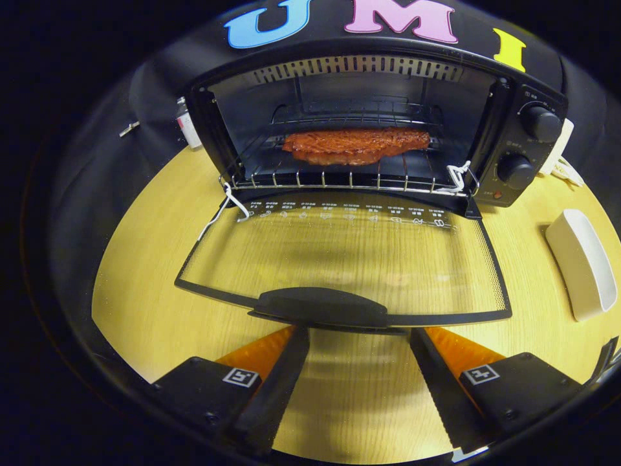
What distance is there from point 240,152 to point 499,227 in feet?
1.057

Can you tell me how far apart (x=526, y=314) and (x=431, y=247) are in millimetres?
136

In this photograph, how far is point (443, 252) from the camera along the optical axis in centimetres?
17.7

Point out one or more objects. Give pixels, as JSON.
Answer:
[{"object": "toaster oven", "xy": [518, 130]}, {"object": "small wooden table", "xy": [150, 285]}, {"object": "white dish", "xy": [583, 265]}]

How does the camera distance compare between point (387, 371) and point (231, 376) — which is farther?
point (387, 371)

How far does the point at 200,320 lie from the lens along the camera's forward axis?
18.8 cm

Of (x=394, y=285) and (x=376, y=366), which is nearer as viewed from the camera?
(x=376, y=366)

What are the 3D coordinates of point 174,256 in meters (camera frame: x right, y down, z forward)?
(-0.194, 0.034, 0.251)

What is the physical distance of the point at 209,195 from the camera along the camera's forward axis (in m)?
0.319

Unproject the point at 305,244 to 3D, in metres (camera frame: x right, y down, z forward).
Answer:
(-0.005, 0.013, 0.214)

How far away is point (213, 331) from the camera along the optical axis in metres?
0.179

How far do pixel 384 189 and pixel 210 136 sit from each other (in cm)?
19.2

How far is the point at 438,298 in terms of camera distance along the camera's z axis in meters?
0.149

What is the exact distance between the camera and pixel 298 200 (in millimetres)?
254

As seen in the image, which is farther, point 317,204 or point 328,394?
point 317,204

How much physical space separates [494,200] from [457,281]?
10.9cm

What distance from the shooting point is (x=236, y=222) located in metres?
0.251

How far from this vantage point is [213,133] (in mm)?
180
